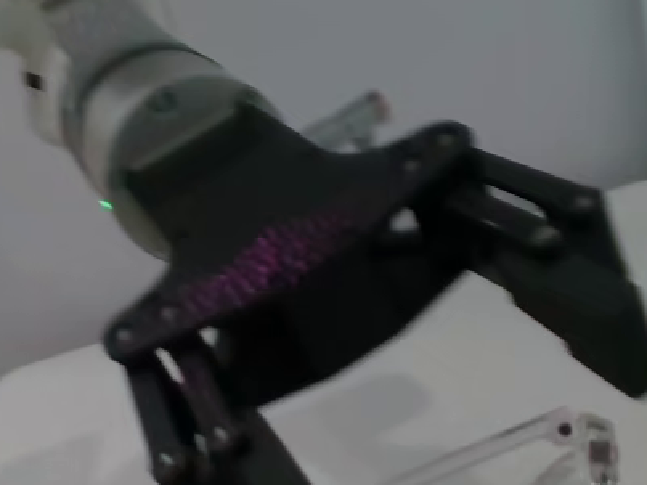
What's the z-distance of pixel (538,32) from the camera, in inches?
around 31.4 inches
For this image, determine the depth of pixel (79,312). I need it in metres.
around 0.786 metres
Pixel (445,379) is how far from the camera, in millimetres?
around 615 millimetres
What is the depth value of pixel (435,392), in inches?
around 23.7 inches
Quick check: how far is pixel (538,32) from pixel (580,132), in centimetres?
around 9.5 centimetres
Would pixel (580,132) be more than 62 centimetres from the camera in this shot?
yes
